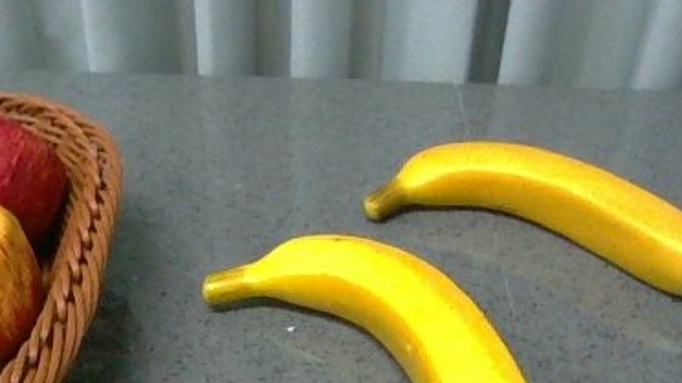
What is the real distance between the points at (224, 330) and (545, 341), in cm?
15.3
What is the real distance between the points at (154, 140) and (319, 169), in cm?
12.7
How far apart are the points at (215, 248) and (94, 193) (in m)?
0.096
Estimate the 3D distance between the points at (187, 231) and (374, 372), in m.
0.154
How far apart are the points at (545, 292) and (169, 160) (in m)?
0.264
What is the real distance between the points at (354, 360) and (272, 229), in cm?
11.9
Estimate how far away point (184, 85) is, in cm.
62.2
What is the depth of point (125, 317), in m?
0.361
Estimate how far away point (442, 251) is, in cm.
40.4
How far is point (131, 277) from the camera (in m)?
0.391
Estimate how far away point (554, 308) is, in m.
0.361
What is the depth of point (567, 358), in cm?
33.0
